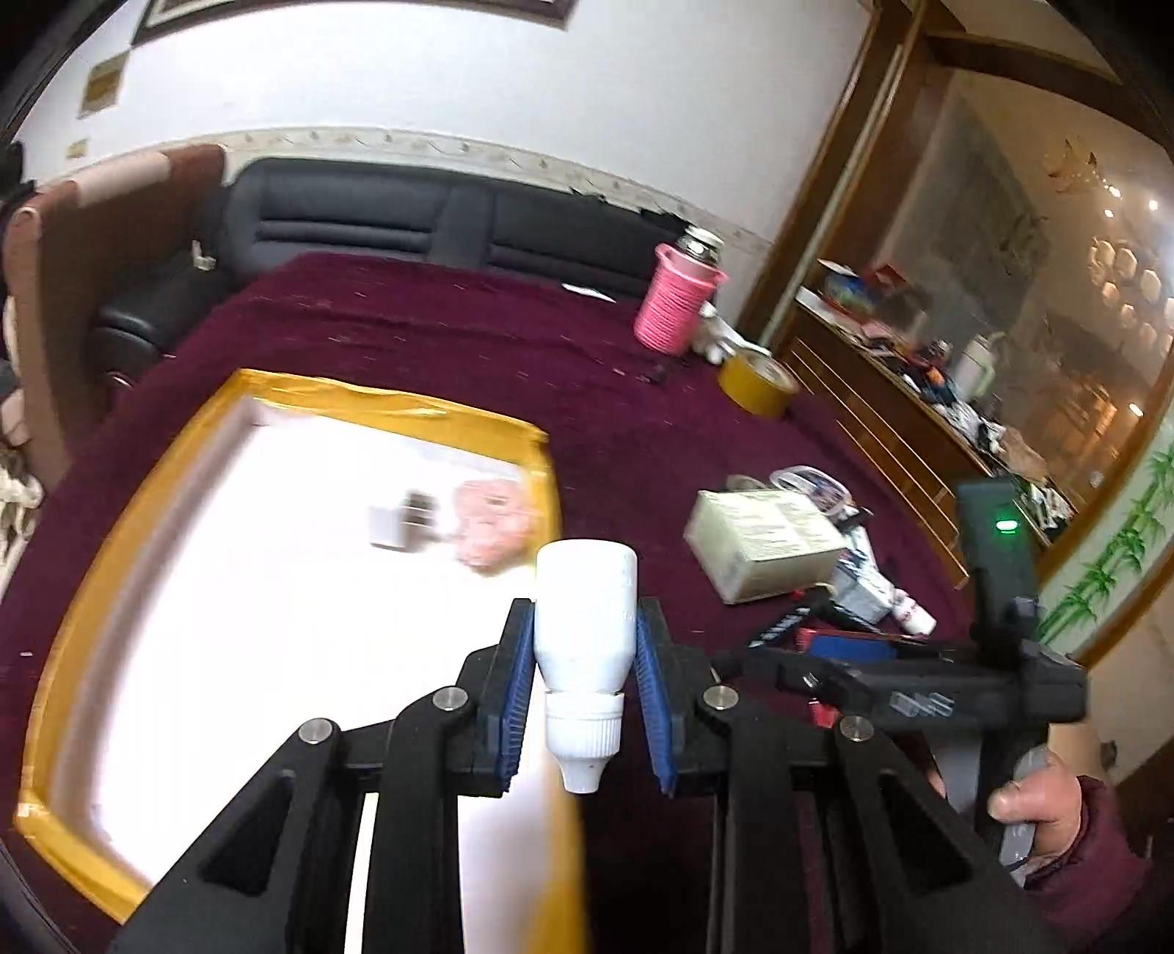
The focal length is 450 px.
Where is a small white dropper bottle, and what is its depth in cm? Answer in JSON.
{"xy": [585, 607], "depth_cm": 11.0}
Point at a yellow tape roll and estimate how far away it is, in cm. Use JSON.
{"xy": [752, 379], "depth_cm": 56.0}
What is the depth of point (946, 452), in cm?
85.0
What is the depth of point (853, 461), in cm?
56.7
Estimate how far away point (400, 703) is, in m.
0.176
